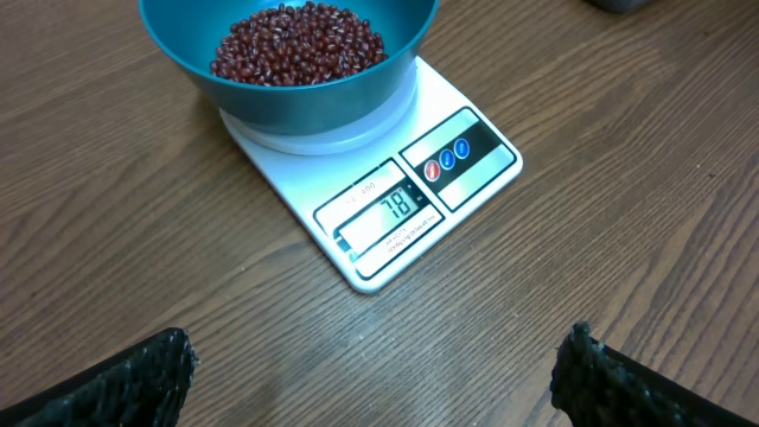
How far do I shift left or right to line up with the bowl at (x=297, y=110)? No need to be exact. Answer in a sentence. The side offset from the fingertips to the bowl at (x=297, y=110) works out to 4 centimetres to the left.
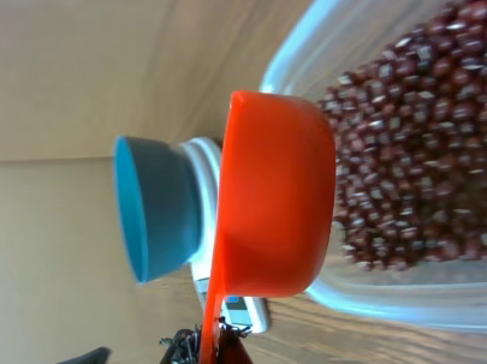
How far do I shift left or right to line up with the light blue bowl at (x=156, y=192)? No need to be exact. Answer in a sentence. The side offset from the fingertips to the light blue bowl at (x=156, y=192) works out to 6 centimetres to the left.
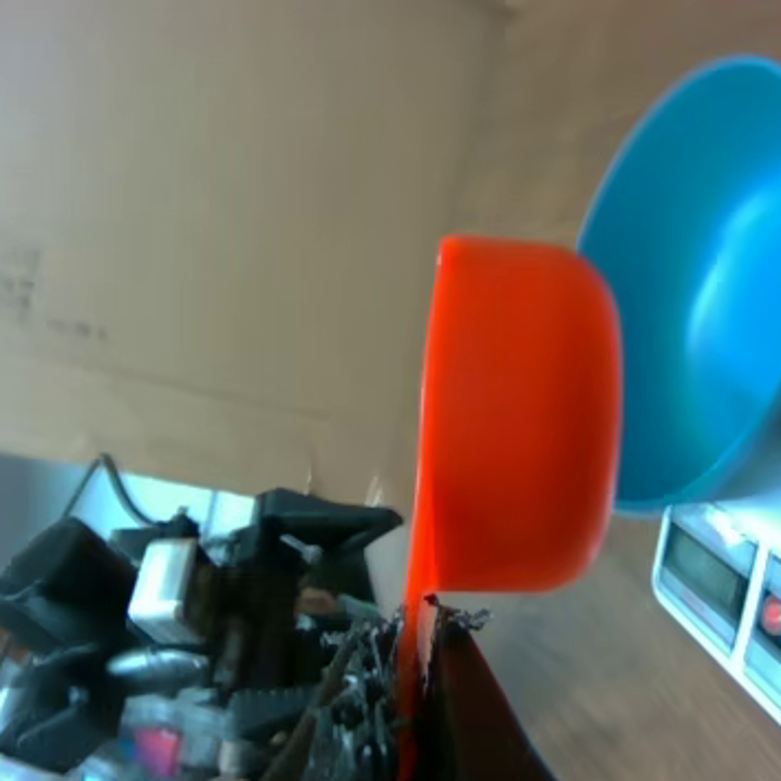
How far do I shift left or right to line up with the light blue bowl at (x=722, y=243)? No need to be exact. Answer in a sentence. The side offset from the fingertips to the light blue bowl at (x=722, y=243) works out to 13 centimetres to the right.
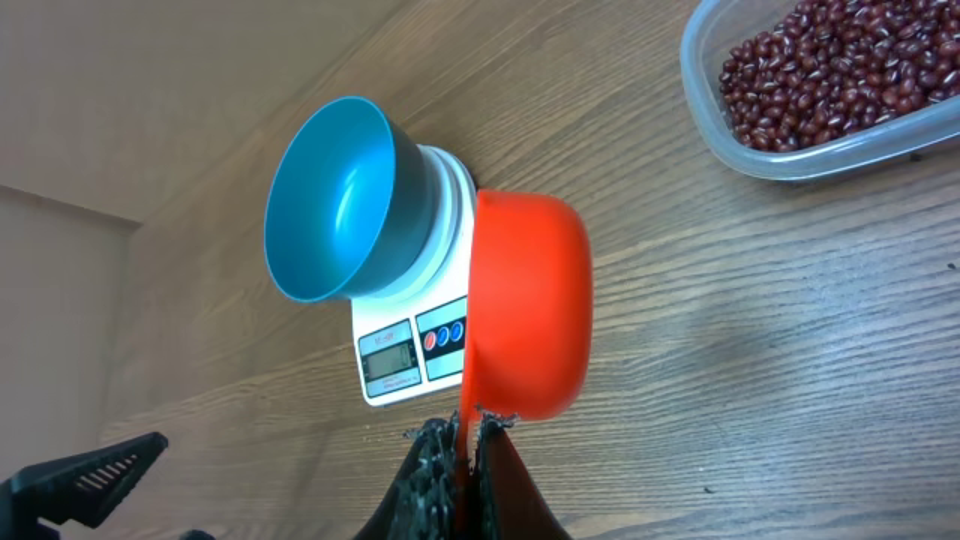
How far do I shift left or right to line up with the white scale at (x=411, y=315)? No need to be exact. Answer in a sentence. The side offset from the fingertips to the white scale at (x=411, y=315) works out to 6 centimetres to the left.
